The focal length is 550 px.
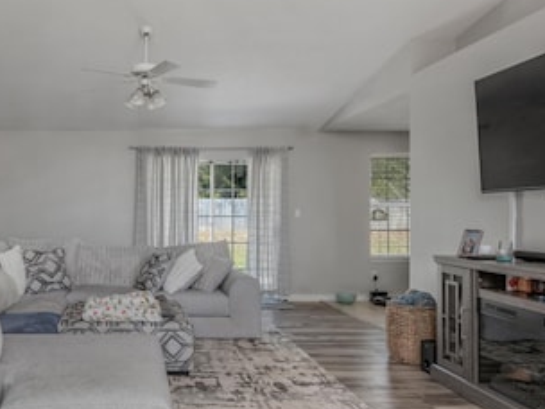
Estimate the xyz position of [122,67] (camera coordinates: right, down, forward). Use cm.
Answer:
(-150, -137, 530)

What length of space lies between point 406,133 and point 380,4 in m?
3.67

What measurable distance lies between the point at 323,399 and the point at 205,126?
4.69m

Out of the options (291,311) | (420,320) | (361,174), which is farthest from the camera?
(361,174)

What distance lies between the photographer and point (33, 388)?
1976 millimetres

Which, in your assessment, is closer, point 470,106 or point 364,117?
point 470,106

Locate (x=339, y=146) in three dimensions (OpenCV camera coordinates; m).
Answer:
(0.85, -0.79, 7.90)

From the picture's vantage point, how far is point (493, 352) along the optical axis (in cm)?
359

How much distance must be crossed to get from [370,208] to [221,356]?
4151mm

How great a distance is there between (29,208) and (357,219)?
4520 millimetres

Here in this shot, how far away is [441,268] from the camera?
13.8 ft

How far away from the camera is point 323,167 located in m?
7.83

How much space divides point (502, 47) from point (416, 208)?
5.32 feet

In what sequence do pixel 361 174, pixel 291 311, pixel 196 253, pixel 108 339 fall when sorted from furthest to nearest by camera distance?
pixel 361 174 → pixel 291 311 → pixel 196 253 → pixel 108 339

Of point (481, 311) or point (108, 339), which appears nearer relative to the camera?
point (108, 339)

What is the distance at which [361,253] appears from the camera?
7.91 m

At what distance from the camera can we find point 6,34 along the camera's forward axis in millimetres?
4547

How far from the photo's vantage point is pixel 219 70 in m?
5.62

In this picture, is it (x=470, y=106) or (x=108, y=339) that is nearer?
(x=108, y=339)

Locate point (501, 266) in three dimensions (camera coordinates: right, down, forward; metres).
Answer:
(1.26, 0.36, 3.51)

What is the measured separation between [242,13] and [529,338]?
10.0 ft

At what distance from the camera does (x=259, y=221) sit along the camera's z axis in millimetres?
7516

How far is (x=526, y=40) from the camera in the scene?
419 cm
